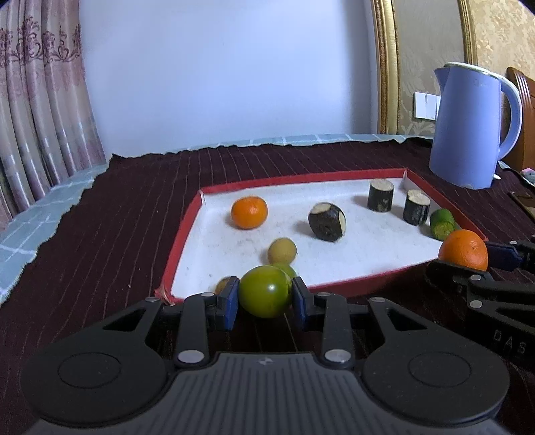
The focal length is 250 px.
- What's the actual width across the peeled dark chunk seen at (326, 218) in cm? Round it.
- about 4 cm
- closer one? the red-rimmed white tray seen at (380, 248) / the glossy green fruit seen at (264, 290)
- the glossy green fruit
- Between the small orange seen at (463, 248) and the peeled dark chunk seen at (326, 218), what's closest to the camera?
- the small orange
